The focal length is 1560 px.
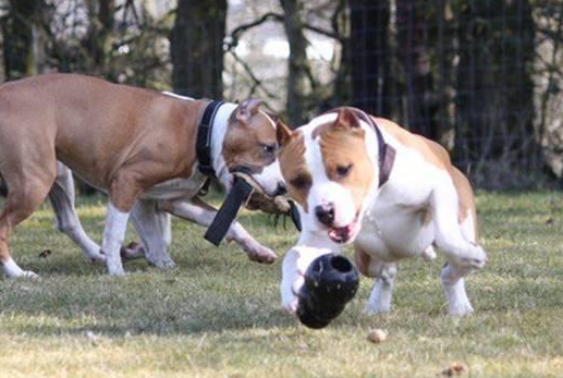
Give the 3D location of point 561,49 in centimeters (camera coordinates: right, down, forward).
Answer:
(277, -138, 1546)

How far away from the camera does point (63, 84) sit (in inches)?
326

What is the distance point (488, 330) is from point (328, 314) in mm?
629

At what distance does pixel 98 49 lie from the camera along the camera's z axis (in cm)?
1665

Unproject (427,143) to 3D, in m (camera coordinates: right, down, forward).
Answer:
(0.56, -0.18, 5.99)

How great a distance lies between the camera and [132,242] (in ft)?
30.3

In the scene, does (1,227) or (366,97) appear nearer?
(1,227)

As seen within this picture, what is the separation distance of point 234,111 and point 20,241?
2.20 metres

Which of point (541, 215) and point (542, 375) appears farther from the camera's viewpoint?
point (541, 215)

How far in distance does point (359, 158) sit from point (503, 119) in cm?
1022

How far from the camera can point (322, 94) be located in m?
17.7

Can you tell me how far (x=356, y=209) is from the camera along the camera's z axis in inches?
213

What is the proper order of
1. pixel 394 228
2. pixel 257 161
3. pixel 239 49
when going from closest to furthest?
1. pixel 394 228
2. pixel 257 161
3. pixel 239 49

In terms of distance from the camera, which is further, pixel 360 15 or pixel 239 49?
pixel 239 49

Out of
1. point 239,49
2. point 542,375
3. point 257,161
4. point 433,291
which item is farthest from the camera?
point 239,49

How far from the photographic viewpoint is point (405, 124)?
16.4 m

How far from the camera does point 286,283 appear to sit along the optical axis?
18.2 feet

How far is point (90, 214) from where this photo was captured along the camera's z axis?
11956mm

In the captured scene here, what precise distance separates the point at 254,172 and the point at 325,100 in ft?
30.4

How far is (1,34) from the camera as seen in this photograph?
690 inches

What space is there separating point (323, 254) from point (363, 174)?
0.32 m

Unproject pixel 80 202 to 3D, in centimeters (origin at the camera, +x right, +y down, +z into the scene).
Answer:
(-174, 11, 1345)

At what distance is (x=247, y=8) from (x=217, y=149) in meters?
14.5
